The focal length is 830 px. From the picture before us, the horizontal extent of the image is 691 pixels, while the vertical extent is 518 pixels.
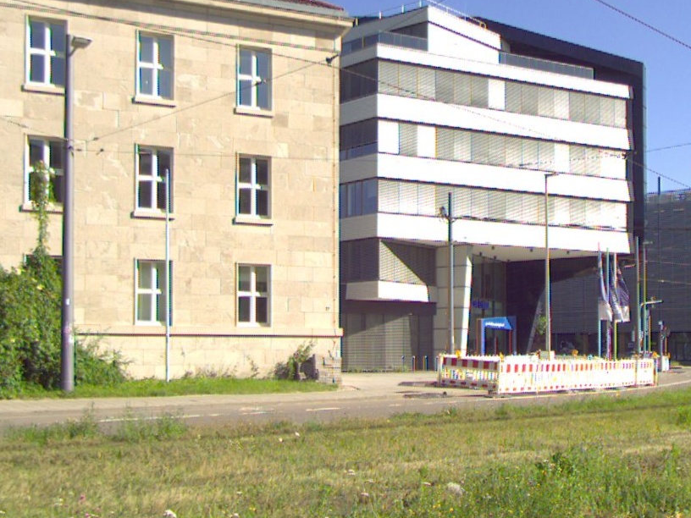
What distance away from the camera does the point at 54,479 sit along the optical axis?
7893mm

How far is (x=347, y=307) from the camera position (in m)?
54.5

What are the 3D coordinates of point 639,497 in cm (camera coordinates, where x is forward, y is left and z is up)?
(682, -247, -193)

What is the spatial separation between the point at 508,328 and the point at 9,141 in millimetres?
43015

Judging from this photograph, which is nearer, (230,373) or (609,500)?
(609,500)

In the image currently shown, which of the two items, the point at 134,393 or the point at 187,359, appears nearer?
the point at 134,393

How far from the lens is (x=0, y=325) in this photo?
20.1m

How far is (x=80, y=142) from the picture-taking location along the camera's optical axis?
26384 millimetres

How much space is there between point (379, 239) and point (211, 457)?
44540 mm

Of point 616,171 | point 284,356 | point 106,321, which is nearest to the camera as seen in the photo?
point 106,321

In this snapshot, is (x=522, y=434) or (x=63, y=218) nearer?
(x=522, y=434)

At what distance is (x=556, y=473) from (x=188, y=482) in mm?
3638

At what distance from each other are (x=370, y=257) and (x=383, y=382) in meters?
26.1

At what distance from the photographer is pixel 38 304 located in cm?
2194

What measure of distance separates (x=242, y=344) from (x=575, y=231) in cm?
3771

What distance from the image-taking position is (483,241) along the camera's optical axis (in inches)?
2279

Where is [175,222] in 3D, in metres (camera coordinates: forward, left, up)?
(27.19, 5.47, 1.12)

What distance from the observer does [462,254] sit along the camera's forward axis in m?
56.2

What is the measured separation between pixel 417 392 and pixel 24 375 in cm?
1080

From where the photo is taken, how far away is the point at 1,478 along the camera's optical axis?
8197 millimetres

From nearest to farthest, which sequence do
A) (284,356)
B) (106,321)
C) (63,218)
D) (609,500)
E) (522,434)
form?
(609,500) → (522,434) → (63,218) → (106,321) → (284,356)

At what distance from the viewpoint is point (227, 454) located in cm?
918

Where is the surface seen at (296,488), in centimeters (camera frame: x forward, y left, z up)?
(749, 44, -202)
